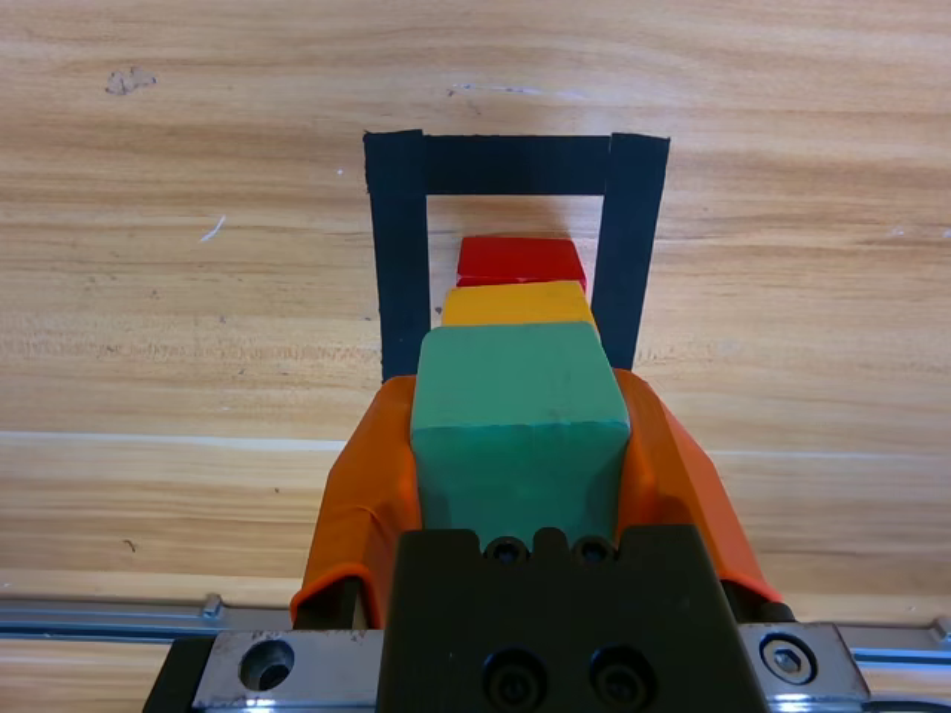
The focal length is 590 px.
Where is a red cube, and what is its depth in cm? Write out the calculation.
Pixel: (520, 260)
Endpoints: (460, 259), (581, 266)
Size in pixels = sqrt((581 - 460)**2 + (266 - 259)**2) = 121 px
Real size ~ 4.1 cm
Distance = focal length * real size / size in pixels = 590 * 4.1 / 121 = 20.0 cm
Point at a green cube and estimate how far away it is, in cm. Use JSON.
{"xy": [516, 431], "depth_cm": 10.8}
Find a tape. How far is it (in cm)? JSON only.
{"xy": [397, 253], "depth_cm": 21.7}
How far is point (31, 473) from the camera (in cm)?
27.6
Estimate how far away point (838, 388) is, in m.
0.240
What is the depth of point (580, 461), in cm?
11.2
